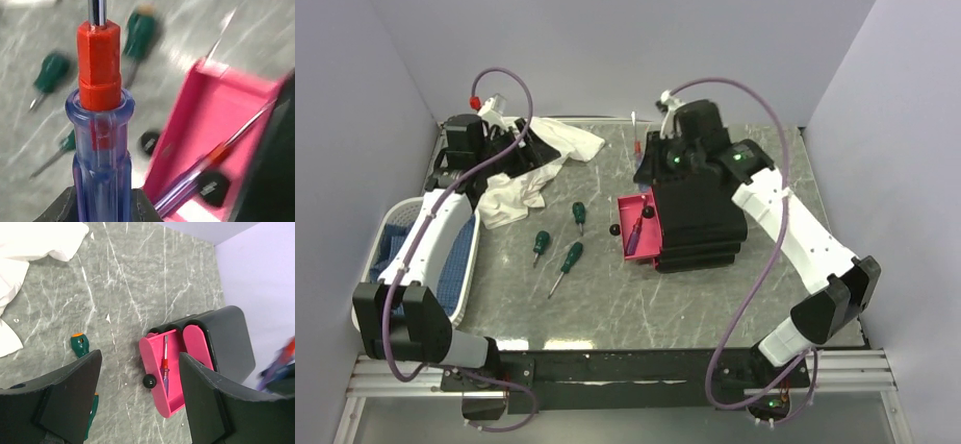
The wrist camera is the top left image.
Tell me the depth offset from the surface at (170,97) to the surface at (15,96).
3.3 inches.
Farther one, the surface at (129,70) or the slim red-and-blue screwdriver at (102,172)?
The surface at (129,70).
Quick sanity check: the surface at (11,166) more than 50 inches out from the camera? (yes/no)
No.
please estimate depth for the surface at (201,113)
13.7 inches.
Looking at this photo, what's the depth of the surface at (65,77)?
19.1 inches.
Say the depth of the surface at (148,11).
16.9 inches.
Kindly provide the distance between the surface at (65,77) and the slim red-and-blue screwdriver at (102,172).
15.2 inches.
